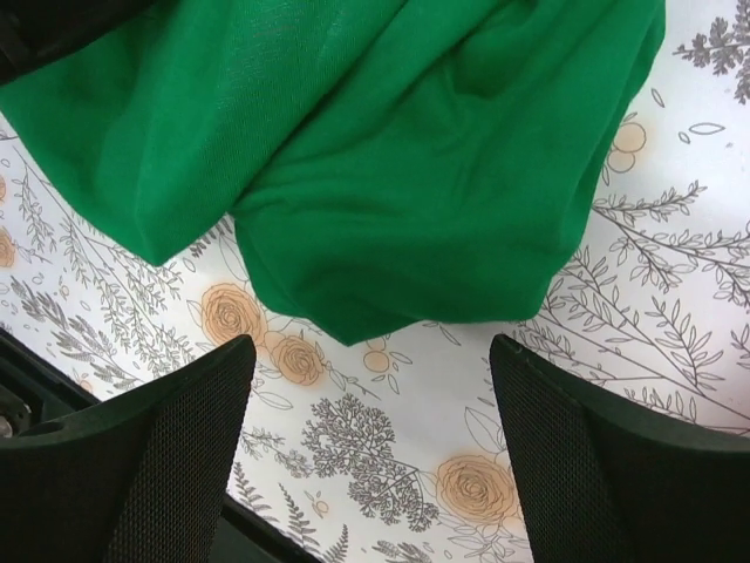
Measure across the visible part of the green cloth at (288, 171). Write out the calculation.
Actual span ≈ 21.1 cm
Endpoints: (46, 171), (599, 171)
Span in the image = 599 - 46 = 553 px
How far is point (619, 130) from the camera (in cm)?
15.4
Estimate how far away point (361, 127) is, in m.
0.149
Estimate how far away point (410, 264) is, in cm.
14.7
